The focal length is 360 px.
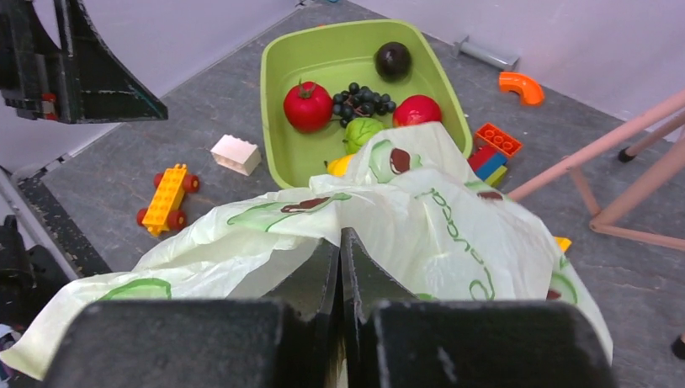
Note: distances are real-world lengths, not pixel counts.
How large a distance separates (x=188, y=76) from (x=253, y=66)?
130mm

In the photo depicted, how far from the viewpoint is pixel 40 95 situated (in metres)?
0.270

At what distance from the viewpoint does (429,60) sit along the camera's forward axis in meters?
0.583

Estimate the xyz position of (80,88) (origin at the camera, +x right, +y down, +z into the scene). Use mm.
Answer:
(-201, -81, 277)

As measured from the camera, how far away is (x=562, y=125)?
58.9cm

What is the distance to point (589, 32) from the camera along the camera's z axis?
0.544m

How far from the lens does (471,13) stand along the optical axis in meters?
0.655

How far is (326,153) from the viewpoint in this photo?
22.84 inches

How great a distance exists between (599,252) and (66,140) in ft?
2.921

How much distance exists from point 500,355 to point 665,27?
0.661 metres

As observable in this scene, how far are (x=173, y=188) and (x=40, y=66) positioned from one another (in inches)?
10.99

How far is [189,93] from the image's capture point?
688 millimetres

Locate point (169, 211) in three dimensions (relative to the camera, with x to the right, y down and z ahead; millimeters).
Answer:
(-245, 25, 514)

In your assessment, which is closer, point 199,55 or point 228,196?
point 228,196

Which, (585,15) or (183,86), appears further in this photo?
(183,86)

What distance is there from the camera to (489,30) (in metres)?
0.652

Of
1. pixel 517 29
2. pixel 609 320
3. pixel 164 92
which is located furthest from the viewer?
pixel 164 92

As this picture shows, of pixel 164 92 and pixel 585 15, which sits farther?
pixel 164 92

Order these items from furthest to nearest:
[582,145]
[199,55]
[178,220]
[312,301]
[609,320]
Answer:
[199,55]
[582,145]
[178,220]
[609,320]
[312,301]

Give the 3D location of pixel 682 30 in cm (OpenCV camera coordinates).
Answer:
(44.7, -21.5, 47.3)

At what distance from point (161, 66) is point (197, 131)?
0.220 m

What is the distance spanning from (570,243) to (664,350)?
0.475 ft

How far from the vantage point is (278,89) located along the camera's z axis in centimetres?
64.4
